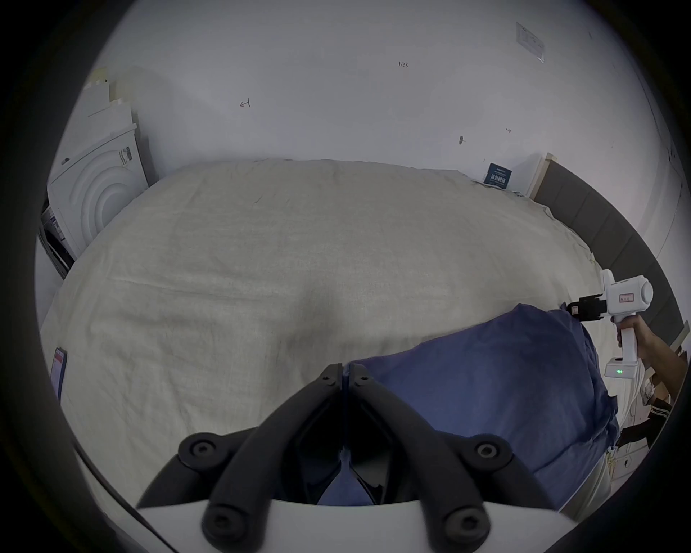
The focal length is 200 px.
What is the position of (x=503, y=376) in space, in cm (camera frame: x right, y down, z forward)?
(21.4, 13.5, 20.3)

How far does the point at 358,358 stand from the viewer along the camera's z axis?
22.1cm

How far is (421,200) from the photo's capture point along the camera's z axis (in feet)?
1.712

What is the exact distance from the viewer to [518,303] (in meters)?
0.282

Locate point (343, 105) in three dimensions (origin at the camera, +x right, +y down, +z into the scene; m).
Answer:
(-0.013, -0.710, 0.648)

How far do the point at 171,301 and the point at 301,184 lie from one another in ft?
1.448

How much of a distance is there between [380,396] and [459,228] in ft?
1.577

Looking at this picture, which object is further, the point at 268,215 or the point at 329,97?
the point at 329,97

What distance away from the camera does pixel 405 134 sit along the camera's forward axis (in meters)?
0.741

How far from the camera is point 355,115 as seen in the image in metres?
0.682

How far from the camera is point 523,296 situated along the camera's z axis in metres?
0.305

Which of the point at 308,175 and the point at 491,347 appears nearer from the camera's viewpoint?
the point at 491,347

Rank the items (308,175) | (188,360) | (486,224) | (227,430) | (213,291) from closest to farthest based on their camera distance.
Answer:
(227,430) < (188,360) < (213,291) < (486,224) < (308,175)

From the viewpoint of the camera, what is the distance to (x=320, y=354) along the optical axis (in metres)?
0.221

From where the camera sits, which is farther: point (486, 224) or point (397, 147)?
point (397, 147)

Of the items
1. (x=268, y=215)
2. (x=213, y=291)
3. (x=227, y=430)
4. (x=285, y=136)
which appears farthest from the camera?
(x=285, y=136)

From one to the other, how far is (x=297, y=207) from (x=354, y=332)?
0.317 m

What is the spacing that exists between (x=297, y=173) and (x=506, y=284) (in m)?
0.653

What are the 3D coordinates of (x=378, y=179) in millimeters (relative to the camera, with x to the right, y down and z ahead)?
(104, -319, 608)

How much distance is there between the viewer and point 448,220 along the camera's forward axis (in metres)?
0.456

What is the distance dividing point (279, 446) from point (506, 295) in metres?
0.410

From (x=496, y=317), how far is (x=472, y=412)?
165 millimetres

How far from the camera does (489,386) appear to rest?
0.638ft
